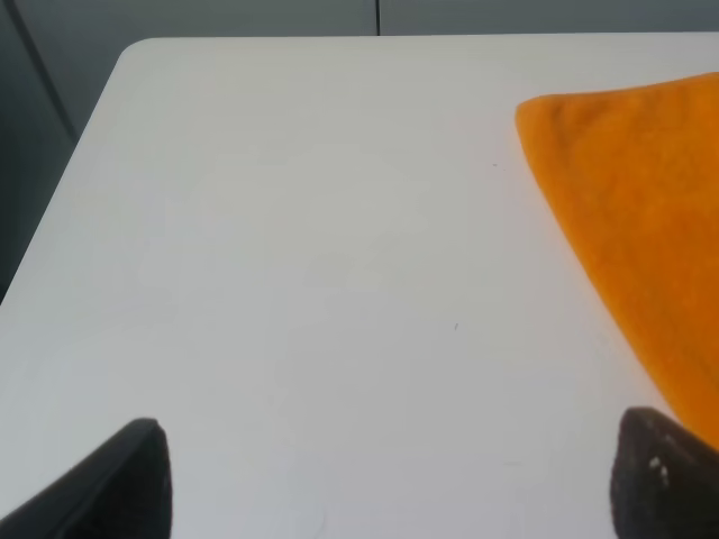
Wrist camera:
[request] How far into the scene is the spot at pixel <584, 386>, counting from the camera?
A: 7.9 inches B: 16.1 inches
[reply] B
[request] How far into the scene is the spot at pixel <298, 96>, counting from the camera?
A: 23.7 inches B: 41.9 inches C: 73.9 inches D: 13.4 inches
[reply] A
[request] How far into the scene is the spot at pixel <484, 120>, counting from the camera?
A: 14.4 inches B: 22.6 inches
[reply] B
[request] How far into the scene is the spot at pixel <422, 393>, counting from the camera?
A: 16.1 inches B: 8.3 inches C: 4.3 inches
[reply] A
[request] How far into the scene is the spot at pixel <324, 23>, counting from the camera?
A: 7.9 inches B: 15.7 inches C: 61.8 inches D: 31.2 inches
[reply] D
